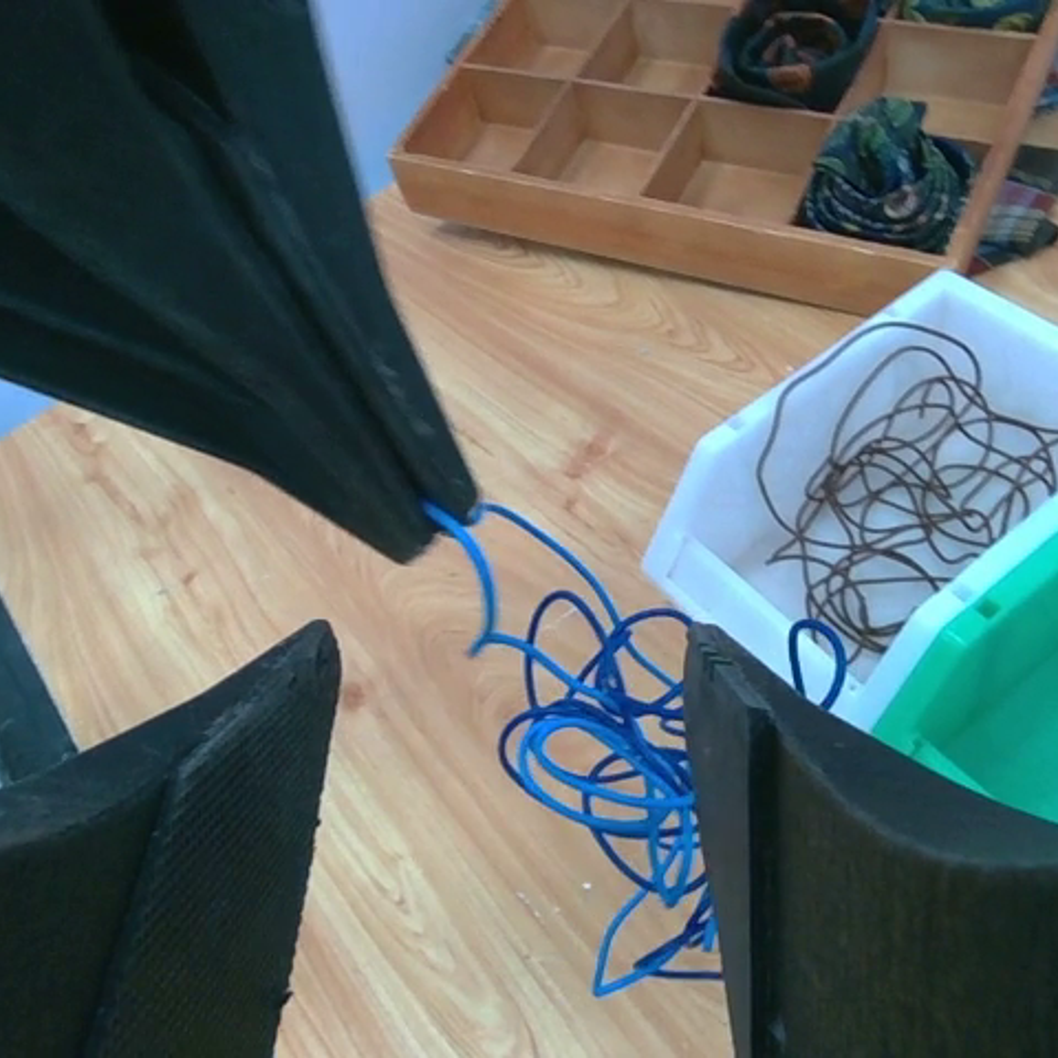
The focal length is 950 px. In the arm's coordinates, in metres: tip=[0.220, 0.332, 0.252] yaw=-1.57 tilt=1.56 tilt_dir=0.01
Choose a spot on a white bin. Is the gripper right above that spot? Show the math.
White bin: at (1056, 380)
Spot straight below the gripper: (673, 1011)
Offset right in the picture ~ 0.178 m
Offset up in the picture ~ 0.209 m
Picture right, in the arm's axes = (cos(yaw), sin(yaw)) = (cos(-1.57), sin(-1.57)) = (0.001, -1.000)
Picture up, in the arm's axes = (-sin(yaw), cos(yaw)) = (1.000, 0.001)
Move = offset right * picture right + offset up * picture up = 0.178 * (0.001, -1.000) + 0.209 * (1.000, 0.001) = (0.209, -0.178) m
New position = tip + move = (0.220, 0.332) + (0.209, -0.178) = (0.429, 0.154) m
Length of the move = sqrt(0.209**2 + (-0.178)**2) = 0.275 m
Lined up (within 0.02 m)? 0.275 >= 0.02, so no
